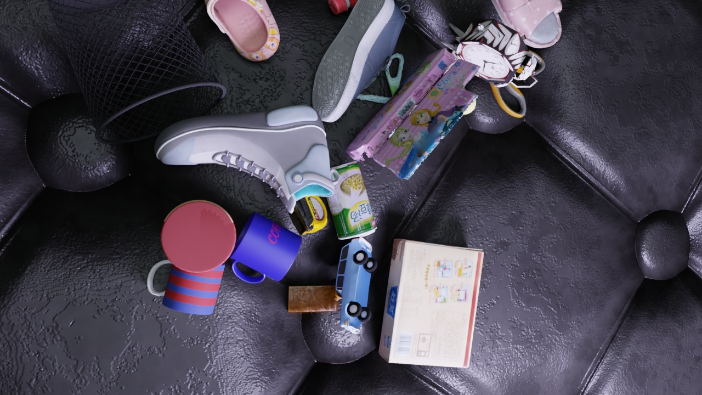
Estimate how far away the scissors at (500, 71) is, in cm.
93.3
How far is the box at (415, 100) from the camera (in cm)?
80.7
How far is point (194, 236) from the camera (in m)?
0.651
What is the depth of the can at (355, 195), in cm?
83.1
